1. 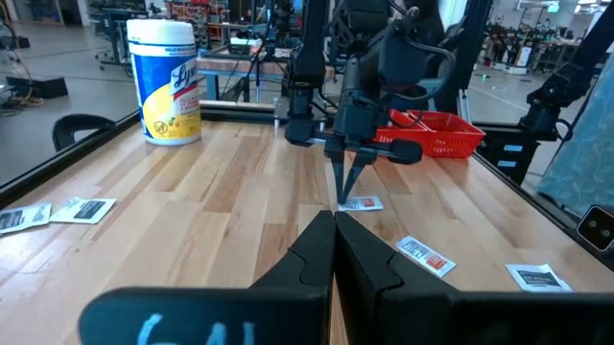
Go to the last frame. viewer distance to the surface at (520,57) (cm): 422.5
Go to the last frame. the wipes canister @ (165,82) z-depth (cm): 53.3
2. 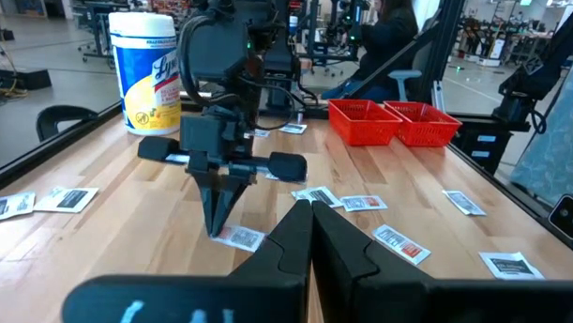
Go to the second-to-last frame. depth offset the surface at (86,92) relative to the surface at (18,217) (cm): 324.8
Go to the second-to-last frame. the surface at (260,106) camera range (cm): 78.6
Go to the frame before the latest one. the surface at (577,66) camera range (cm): 68.8
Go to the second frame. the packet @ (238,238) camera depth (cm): 34.5
